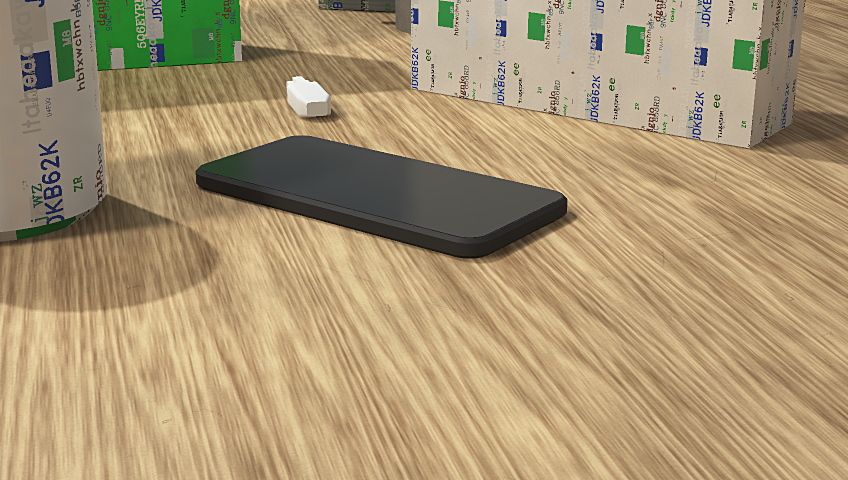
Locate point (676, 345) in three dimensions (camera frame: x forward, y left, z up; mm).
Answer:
(423, -80, -34)

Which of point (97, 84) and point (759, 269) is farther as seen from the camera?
point (97, 84)

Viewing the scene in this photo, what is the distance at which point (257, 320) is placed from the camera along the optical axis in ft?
1.441

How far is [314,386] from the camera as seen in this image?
15.52 inches

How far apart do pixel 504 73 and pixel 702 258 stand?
0.759ft

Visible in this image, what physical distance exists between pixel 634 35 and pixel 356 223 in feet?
0.673

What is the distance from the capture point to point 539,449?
14.17 inches

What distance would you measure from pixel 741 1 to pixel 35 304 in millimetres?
347

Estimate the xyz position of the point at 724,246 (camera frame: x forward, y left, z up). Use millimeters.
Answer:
(508, -115, -2)

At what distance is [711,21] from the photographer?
2.044 ft

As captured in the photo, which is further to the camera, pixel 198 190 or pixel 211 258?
pixel 198 190

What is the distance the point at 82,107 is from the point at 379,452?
223 mm

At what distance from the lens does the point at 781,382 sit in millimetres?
399

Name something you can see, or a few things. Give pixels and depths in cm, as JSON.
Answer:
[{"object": "plug", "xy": [308, 98], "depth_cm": 67.3}]

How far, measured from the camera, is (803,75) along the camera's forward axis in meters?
0.775

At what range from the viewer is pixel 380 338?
1.399 feet

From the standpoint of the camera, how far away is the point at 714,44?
625mm

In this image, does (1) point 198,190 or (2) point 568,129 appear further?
(2) point 568,129
